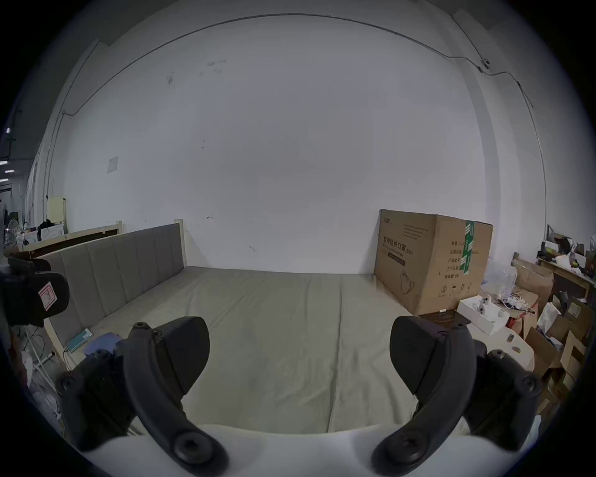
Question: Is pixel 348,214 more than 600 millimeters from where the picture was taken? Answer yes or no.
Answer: Yes

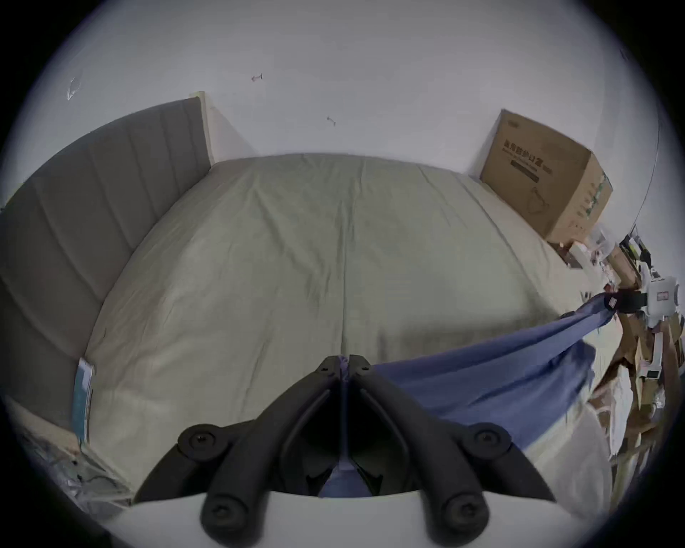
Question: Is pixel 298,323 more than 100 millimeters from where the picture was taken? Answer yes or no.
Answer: Yes

